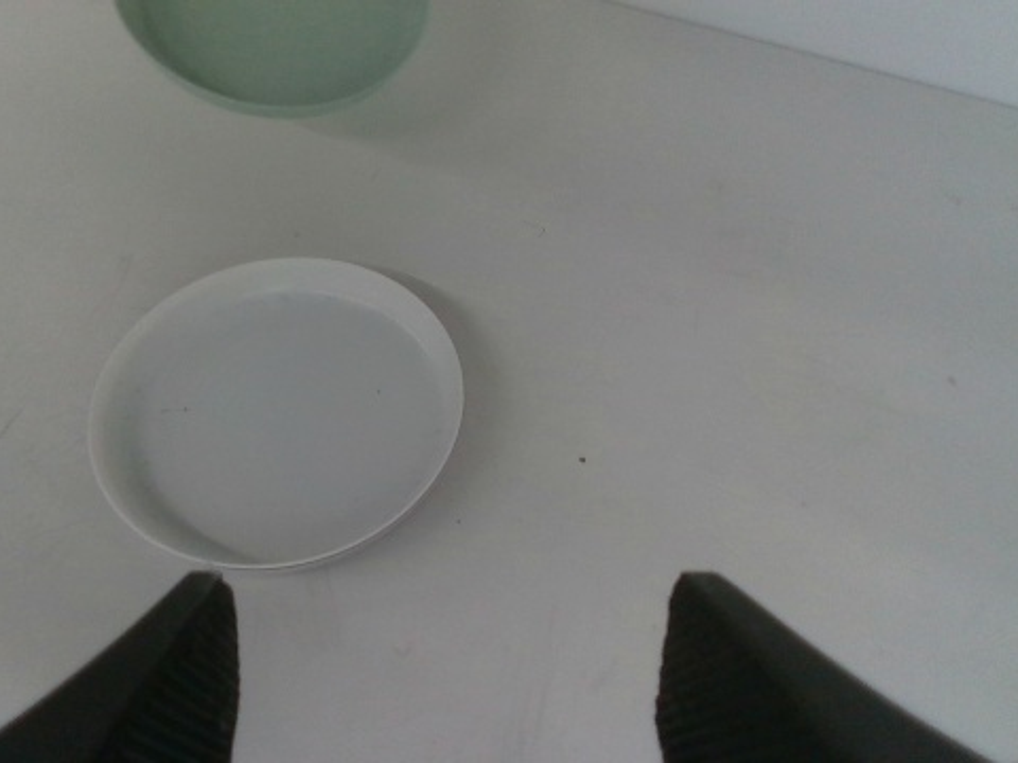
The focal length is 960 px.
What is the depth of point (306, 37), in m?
0.62
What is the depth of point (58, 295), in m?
0.56
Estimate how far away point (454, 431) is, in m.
0.45
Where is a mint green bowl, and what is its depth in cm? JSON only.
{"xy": [274, 56], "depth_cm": 60.8}
